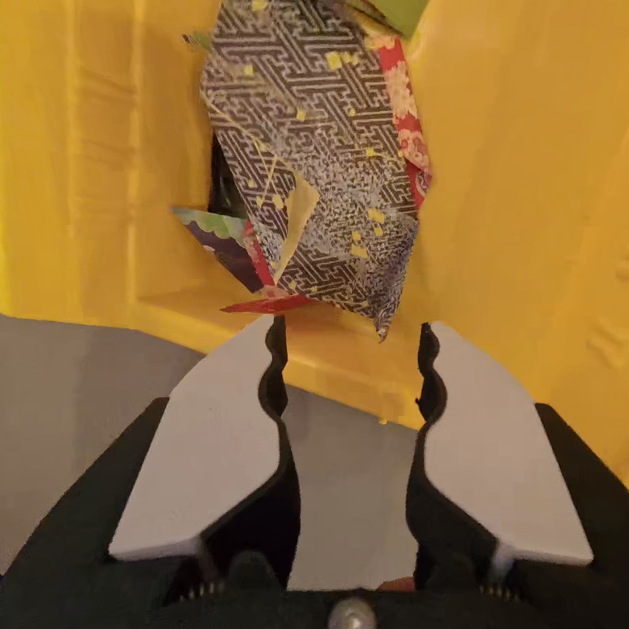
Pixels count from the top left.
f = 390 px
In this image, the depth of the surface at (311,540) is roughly 9.6 in.
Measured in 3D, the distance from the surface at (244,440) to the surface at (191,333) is 4.8 in.
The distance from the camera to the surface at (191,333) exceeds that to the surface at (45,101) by 1.4 in.
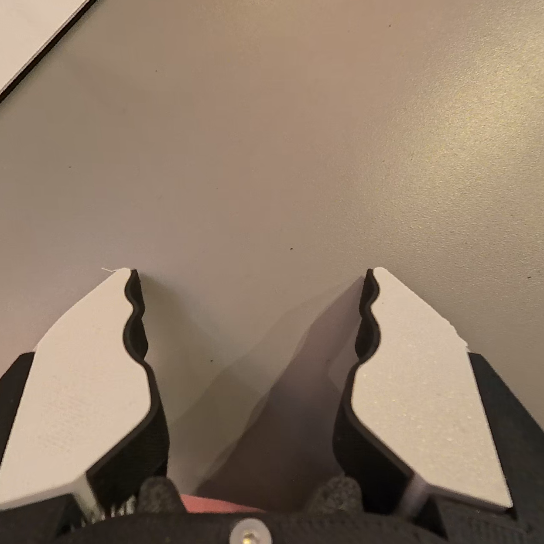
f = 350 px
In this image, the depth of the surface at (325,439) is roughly 5.1 in.
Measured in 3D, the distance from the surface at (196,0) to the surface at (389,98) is 3.9 in.
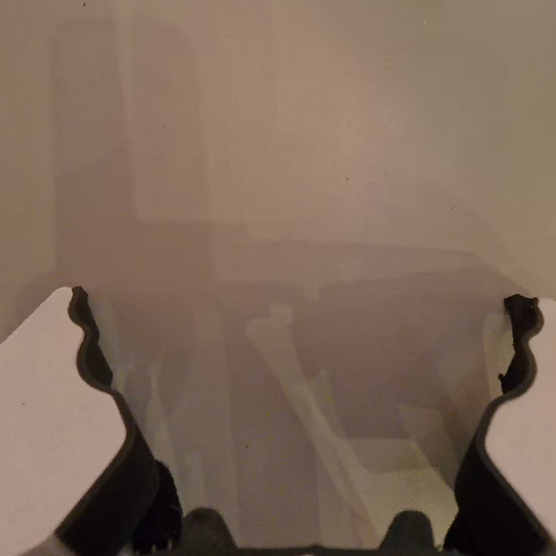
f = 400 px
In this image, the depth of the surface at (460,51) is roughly 5.8 in.
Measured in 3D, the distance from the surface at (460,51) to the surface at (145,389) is 6.4 in.
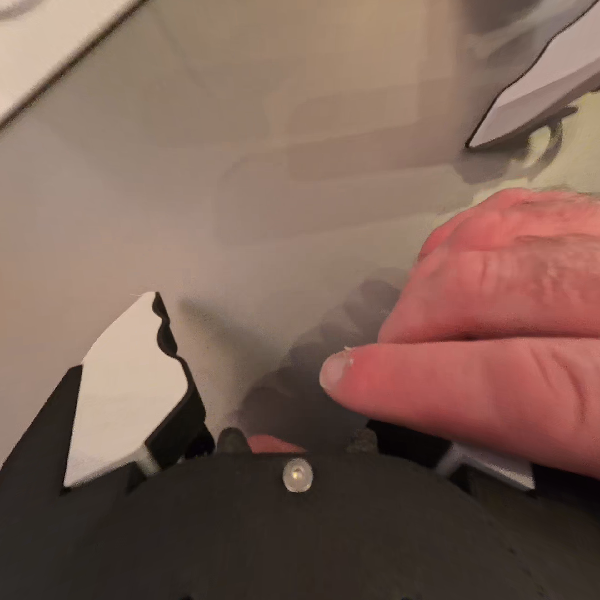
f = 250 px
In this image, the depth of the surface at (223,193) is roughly 5.8 in.
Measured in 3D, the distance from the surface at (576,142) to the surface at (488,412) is 7.3 in.
